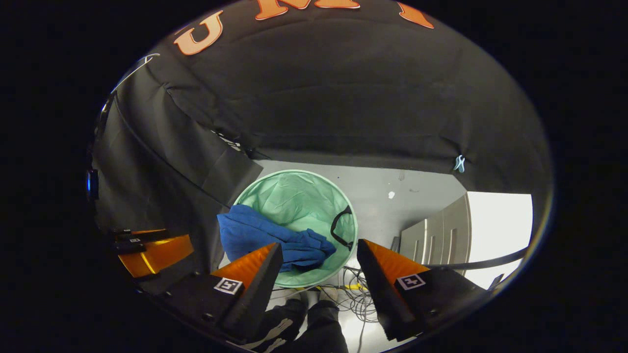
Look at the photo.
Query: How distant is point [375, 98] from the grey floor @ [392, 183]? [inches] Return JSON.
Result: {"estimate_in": 22.7}
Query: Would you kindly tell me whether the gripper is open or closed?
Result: It is open.
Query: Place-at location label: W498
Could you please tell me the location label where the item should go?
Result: W498
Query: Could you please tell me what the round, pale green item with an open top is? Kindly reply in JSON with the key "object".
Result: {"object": "fabric basket"}
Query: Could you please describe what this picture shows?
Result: A wide-angle view past a black and orange gripper shows a round, pale green fabric basket with a blue cloth in it, in front of black fabric hung with large orange letters, with cables and someone's feet below.
